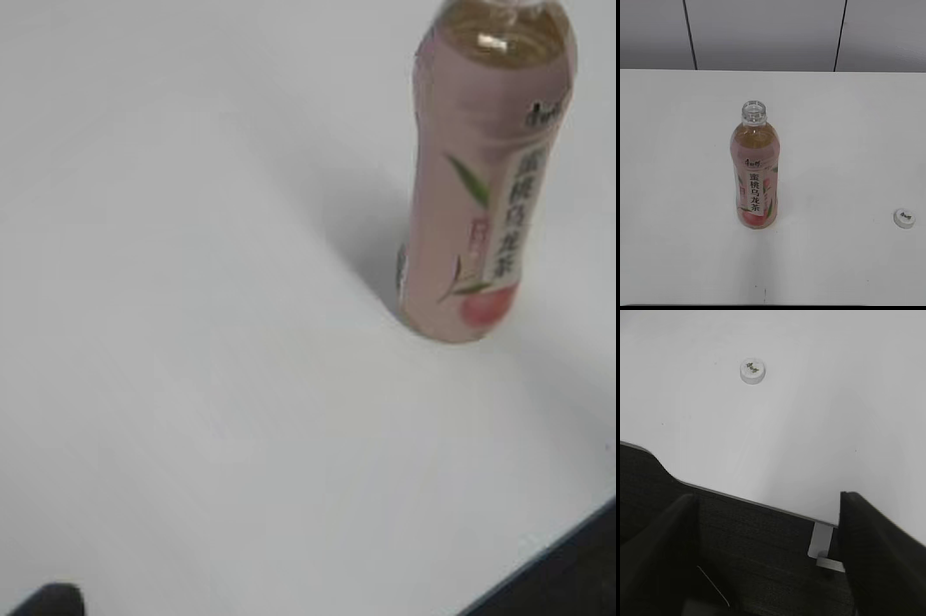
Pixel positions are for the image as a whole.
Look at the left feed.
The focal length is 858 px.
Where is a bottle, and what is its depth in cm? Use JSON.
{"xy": [484, 176], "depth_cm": 32.5}
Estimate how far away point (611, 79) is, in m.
0.515
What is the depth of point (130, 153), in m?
0.495
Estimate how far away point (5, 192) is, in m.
0.482
